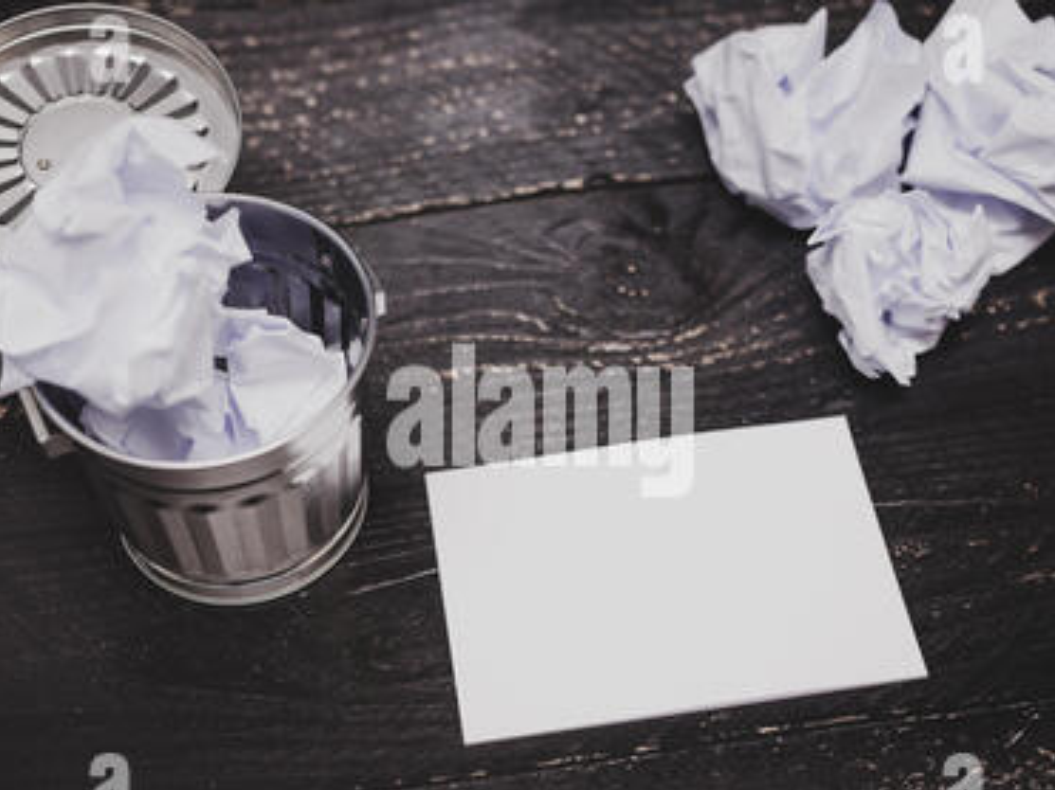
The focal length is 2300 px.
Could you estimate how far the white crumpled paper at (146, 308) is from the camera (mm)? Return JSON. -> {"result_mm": 425}
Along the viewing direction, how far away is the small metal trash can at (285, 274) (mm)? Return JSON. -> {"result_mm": 469}
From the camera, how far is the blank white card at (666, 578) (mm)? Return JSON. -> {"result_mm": 493}
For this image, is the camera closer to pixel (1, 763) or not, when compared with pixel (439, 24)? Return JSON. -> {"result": true}
